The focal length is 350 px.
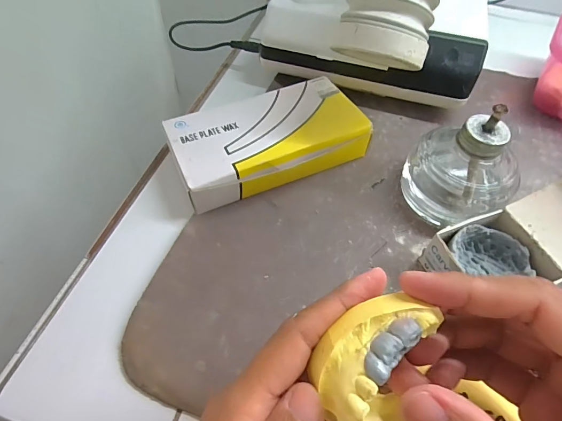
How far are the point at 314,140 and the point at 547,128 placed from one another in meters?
0.235

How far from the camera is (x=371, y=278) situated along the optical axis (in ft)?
0.485

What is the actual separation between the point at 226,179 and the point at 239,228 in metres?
0.039

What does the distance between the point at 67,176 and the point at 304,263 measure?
400 mm

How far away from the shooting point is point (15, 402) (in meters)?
0.199

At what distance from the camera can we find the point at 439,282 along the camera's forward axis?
0.132 metres

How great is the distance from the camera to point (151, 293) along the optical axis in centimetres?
22.7

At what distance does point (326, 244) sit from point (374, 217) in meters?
0.047

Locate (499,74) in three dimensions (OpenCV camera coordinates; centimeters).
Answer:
(23.1, -14.3, 37.3)

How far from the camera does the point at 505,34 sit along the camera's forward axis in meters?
0.455

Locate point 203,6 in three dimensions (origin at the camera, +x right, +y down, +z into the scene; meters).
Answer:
(-0.114, -0.302, 0.524)

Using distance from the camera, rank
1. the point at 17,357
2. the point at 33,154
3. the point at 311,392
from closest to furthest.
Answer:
1. the point at 311,392
2. the point at 17,357
3. the point at 33,154

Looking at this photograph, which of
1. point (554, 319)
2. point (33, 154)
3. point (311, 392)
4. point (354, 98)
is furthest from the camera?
point (33, 154)

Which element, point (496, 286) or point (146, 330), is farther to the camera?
point (146, 330)

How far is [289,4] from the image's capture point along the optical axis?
0.315m

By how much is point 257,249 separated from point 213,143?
3.41 inches

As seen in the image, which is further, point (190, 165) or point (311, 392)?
point (190, 165)

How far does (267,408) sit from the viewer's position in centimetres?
13.3

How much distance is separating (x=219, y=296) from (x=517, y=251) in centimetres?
19.5

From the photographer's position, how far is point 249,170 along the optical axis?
10.07 inches

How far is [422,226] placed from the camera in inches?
10.44

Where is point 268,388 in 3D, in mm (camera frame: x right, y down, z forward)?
(-5, 68, 135)

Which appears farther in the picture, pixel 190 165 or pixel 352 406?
pixel 190 165
